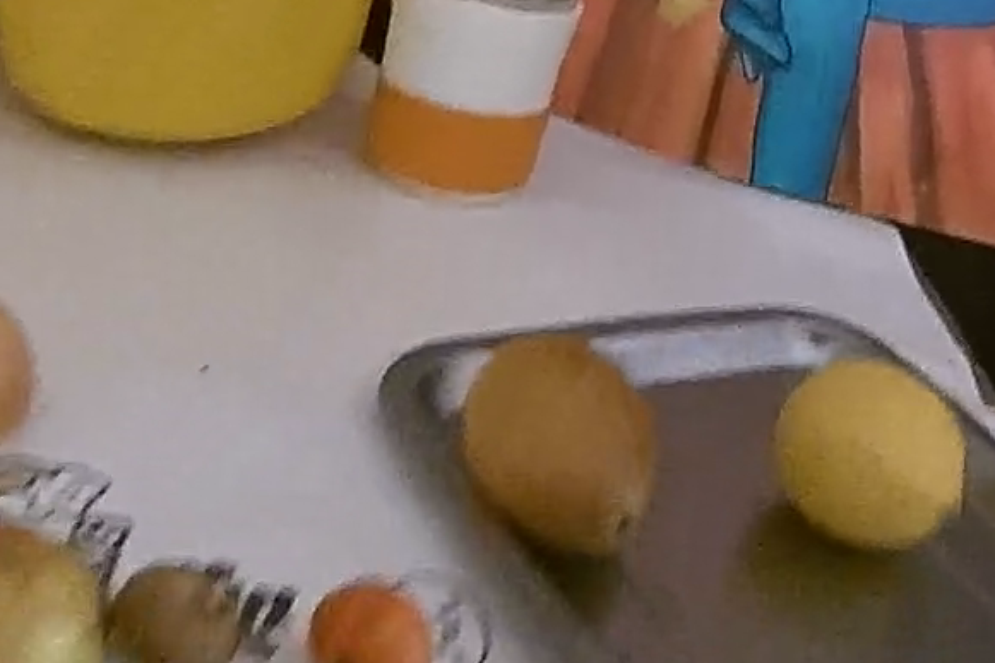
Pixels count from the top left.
<question>In image coordinates where x increases rightward, what sign, negative or positive, does the horizontal displacement from the yellow lemon to the brownish-yellow fruit seen at column 557, row 441 have? Answer in JSON.</question>
<answer>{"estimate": "negative"}</answer>
<question>Using screen coordinates where y increases downward, is the dy needed to move a cursor from the small orange seen at column 372, row 639 to the yellow lemon positive or negative? Answer in JSON.</question>
<answer>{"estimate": "negative"}</answer>
<question>To make the orange-and-white cup as far from the camera as the brownish-yellow fruit seen at column 557, row 441, which way would the orange-and-white cup need to move, away from the camera or toward the camera? Answer in JSON.</question>
<answer>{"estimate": "toward the camera"}</answer>
<question>If I tell someone to run a cable straight from the camera to one object, which needs less cable, the orange-and-white cup or the brownish-yellow fruit seen at column 557, row 441? Answer in JSON.</question>
<answer>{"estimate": "the brownish-yellow fruit"}</answer>
<question>If a card slides sideways across the lens and the yellow lemon is still visible after the small orange seen at column 372, row 639 is hidden, which side did the card come from, left or right? Answer in JSON.</question>
<answer>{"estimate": "left"}</answer>
<question>Suppose the picture is rotated 270 degrees clockwise. Is the yellow bowl seen at column 172, row 36 then in the top or bottom half? Answer in JSON.</question>
<answer>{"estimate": "bottom"}</answer>
